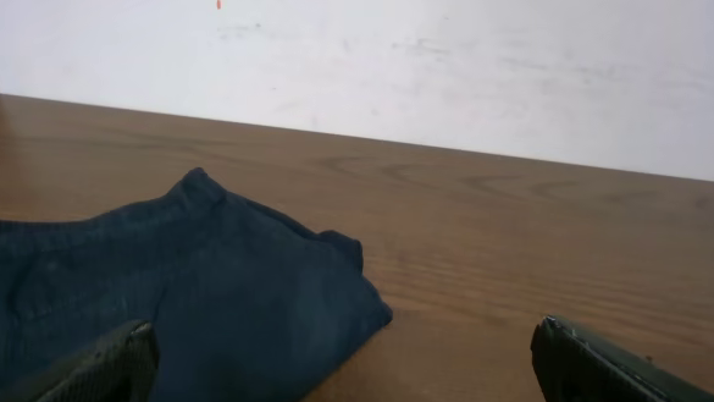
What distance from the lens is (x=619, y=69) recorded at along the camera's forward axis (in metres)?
0.55

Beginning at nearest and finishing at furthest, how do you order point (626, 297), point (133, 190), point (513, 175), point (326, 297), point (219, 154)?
point (326, 297), point (626, 297), point (133, 190), point (219, 154), point (513, 175)

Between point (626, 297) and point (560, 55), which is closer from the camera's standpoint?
point (626, 297)

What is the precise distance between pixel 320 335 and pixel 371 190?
0.810 ft

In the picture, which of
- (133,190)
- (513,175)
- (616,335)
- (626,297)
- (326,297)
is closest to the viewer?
(326,297)

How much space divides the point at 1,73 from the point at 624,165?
95.0cm

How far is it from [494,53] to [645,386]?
0.54 m

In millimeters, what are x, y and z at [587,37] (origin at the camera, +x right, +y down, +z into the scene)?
(303, -215, 524)

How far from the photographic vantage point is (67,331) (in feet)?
0.79

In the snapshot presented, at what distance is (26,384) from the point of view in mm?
63

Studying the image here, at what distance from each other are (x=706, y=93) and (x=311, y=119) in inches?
21.92

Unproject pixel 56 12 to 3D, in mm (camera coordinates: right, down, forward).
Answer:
(-406, -254, 518)

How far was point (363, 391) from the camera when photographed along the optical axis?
0.851 ft

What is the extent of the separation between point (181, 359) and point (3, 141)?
0.44 m

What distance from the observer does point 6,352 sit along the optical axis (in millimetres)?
223

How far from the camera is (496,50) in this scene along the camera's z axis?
21.04 inches

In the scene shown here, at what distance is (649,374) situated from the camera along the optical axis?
6.9cm

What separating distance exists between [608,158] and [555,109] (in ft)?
0.41

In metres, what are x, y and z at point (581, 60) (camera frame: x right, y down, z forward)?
(0.304, -0.190, 0.540)

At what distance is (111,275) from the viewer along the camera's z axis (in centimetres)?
28.5

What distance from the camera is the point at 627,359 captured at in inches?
2.90

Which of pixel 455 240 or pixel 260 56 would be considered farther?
pixel 260 56

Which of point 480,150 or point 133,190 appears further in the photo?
point 480,150
